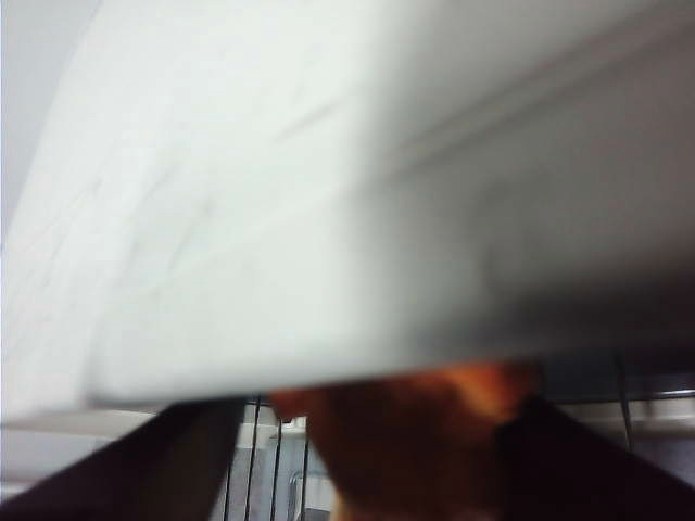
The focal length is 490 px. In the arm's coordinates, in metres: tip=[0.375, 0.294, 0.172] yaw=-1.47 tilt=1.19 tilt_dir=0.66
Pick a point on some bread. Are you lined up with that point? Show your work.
Bread: at (418, 435)
Where the gripper would land, going straight down: (360, 376)
Error right in the picture ≈ 0.024 m
Error up in the picture ≈ -0.019 m
Picture right, in the arm's axes = (cos(yaw), sin(yaw)) = (cos(-1.47), sin(-1.47)) = (0.101, -0.995)
Picture up, in the arm's axes = (-sin(yaw), cos(yaw)) = (0.995, 0.101)
Move = error right * picture right + error up * picture up = 0.024 * (0.101, -0.995) + (-0.019) * (0.995, 0.101) = (-0.016, -0.026) m
New position = tip + move = (0.375, 0.294) + (-0.016, -0.026) = (0.359, 0.268) m
Length of the move = sqrt((-0.016)^2 + (-0.026)^2) = 0.031 m
Lined up (within 0.02 m)? 0.031 >= 0.02, so no
